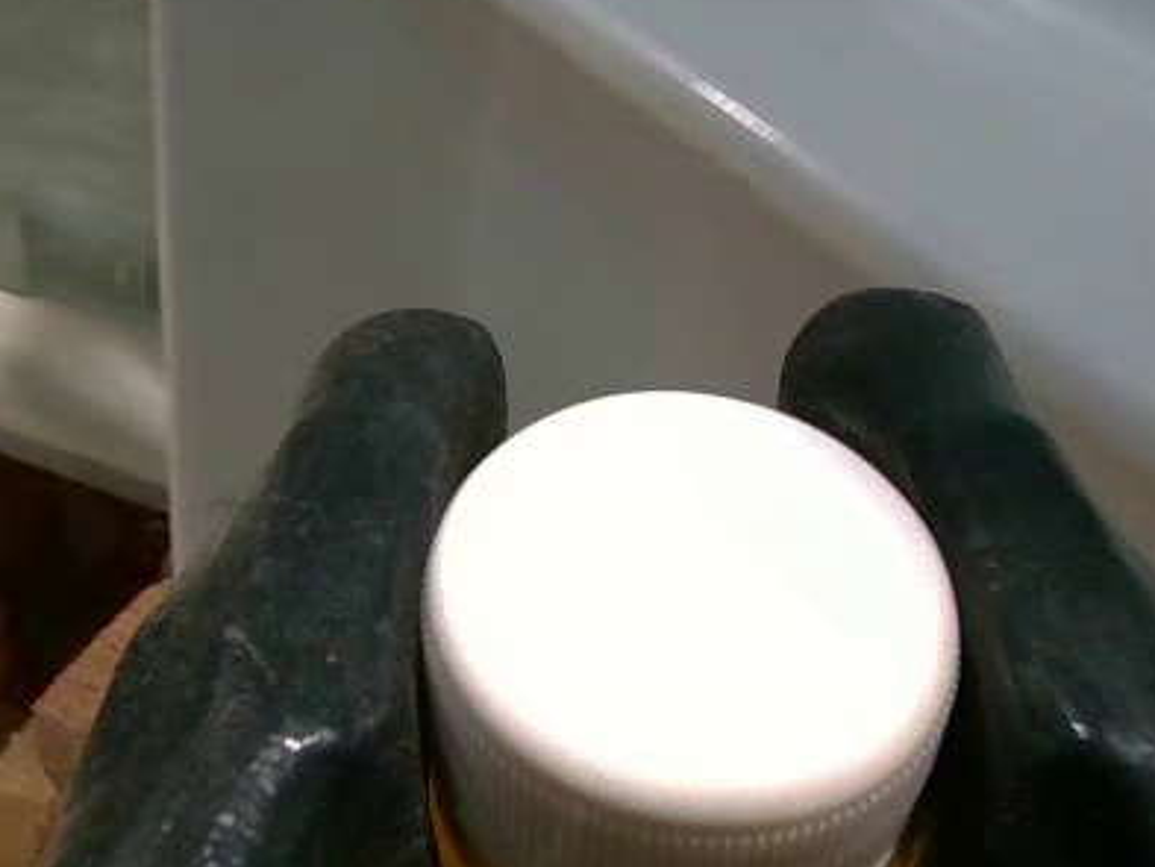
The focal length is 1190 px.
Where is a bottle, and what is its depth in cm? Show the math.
Location: (683, 706)
Opposite edges: (425, 599), (930, 768)
Apparent span = √((930 - 425)² + (768 - 599)²) = 533 px
Real span ≈ 2.7 cm
Distance from the camera = focal length × real span / apparent span = 1190 × 2.7 / 533 = 6.0 cm
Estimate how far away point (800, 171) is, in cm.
13.6
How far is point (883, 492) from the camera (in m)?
0.07
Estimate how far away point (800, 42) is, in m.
0.17
